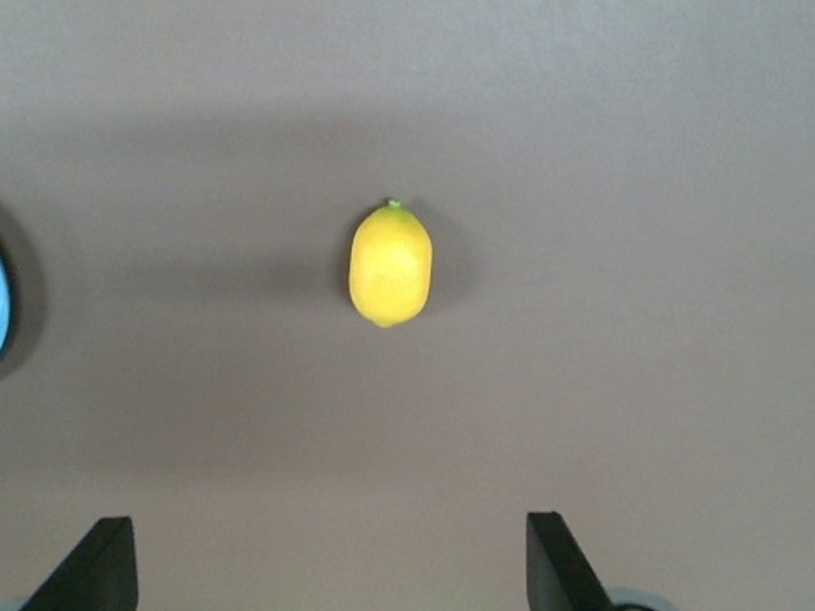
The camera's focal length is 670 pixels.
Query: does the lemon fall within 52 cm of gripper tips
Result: Yes
